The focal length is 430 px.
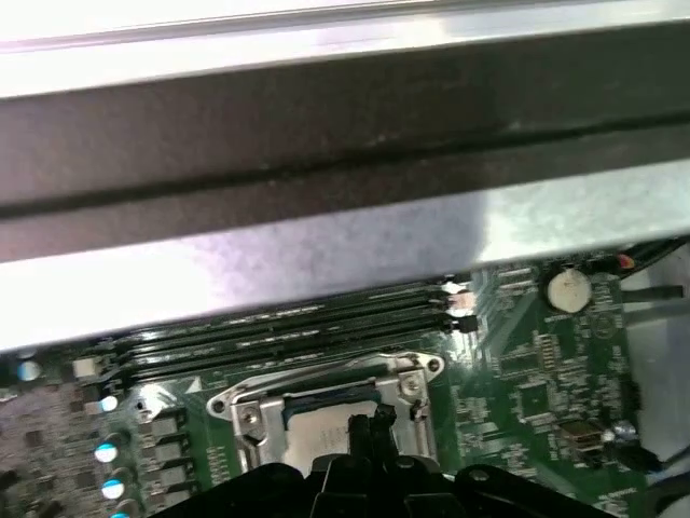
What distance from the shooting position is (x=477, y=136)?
3.5 cm

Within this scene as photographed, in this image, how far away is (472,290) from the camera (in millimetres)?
194

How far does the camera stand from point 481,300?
0.194 metres

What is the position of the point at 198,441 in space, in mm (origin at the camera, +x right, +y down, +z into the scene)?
(-62, 76, 182)

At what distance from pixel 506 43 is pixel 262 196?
0.024 m

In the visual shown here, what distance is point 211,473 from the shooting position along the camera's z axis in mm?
182

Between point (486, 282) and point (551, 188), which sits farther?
point (486, 282)

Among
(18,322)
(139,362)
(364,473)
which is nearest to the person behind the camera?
(18,322)

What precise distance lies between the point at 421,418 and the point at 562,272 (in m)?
0.091

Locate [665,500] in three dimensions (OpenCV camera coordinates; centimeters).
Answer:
(16.2, 11.8, 21.2)

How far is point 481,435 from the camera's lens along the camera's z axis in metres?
0.195

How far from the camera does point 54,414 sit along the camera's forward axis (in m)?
0.175

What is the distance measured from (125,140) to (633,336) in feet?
0.839

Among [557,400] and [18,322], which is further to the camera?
[557,400]

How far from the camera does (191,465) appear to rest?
0.595 ft

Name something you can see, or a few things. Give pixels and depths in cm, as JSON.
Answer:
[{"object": "cpu", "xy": [315, 437], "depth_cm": 17.9}]

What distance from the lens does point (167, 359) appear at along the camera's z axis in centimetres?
17.8

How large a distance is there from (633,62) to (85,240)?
0.047 m
